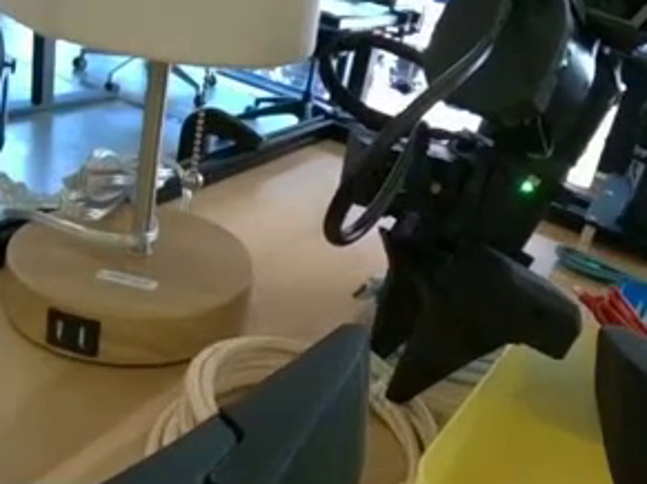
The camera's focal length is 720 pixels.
(1) Range to the spot at (176,196) (inches)? Roughly is fine. Leave out the unit.
Solution: 21
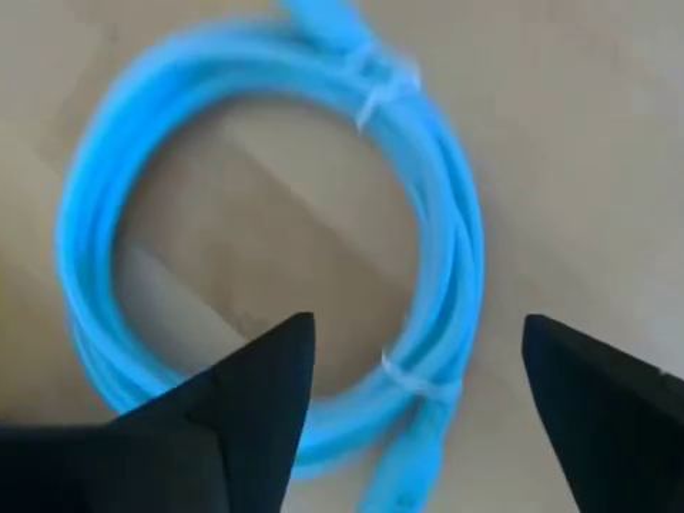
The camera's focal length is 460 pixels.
(2) Range to the spot at (358,44) (inches)? Roughly is fine. Leave out the unit.
Solution: 5
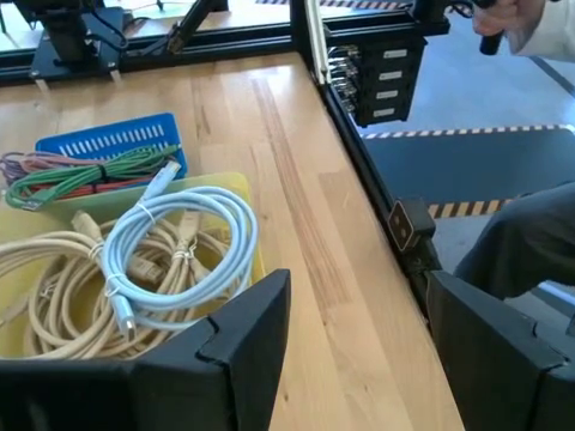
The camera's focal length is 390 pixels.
(3) Range to the spot at (361,382) (inches)? Roughly is fine. Leave out the unit.
Solution: 13
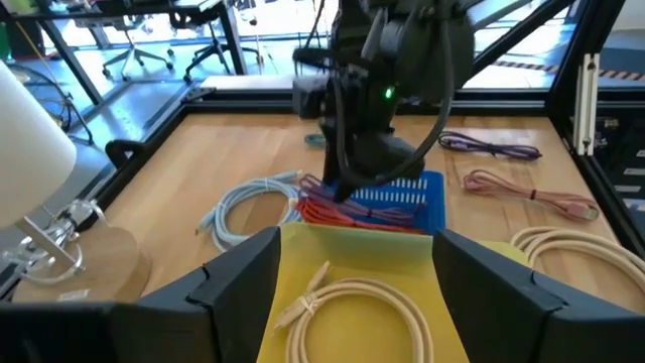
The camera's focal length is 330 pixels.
(4) Range to the spot at (209,155) (inches)? Roughly is fine. Leave out the unit.
Solution: 23
